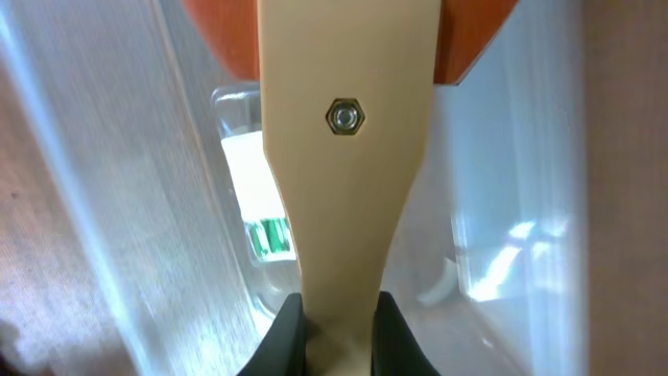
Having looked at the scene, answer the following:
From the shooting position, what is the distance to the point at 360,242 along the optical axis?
0.076m

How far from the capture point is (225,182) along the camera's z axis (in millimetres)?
237

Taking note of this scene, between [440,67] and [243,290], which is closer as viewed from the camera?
[440,67]

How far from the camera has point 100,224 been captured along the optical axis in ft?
0.799

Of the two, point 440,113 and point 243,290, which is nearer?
point 440,113

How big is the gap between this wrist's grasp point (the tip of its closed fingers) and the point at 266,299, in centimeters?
17.7

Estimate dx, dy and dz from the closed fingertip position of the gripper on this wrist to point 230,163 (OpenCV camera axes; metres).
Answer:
(-0.068, -0.051, 0.136)

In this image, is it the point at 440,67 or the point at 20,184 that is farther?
the point at 20,184

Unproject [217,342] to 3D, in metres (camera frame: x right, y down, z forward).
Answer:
(-0.089, 0.122, 0.265)

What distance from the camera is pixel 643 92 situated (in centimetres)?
22.4

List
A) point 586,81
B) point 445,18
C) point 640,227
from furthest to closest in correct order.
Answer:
point 640,227 → point 586,81 → point 445,18

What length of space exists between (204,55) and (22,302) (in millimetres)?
236

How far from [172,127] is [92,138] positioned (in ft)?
0.186

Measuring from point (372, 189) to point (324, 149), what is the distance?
0.013 m

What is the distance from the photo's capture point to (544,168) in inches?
9.27

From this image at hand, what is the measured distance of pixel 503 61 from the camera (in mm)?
220

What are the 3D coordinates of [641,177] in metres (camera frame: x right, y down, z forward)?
(0.220, -0.007, 0.237)

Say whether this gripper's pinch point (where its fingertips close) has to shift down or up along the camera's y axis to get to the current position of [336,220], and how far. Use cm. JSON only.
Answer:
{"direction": "up", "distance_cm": 2.7}

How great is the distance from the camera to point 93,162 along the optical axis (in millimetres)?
234

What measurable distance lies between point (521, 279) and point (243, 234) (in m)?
0.210

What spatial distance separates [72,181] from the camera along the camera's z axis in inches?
9.32

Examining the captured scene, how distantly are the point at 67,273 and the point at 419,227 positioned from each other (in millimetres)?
265

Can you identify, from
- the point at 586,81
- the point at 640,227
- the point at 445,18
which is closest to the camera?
the point at 445,18

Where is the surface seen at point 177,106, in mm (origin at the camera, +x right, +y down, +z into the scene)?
(-102, -54, 225)

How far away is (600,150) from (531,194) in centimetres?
5.4

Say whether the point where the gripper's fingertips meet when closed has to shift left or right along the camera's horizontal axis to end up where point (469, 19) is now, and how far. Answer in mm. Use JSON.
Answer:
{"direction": "right", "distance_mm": 27}

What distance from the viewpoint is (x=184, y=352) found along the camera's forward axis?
26.8 centimetres
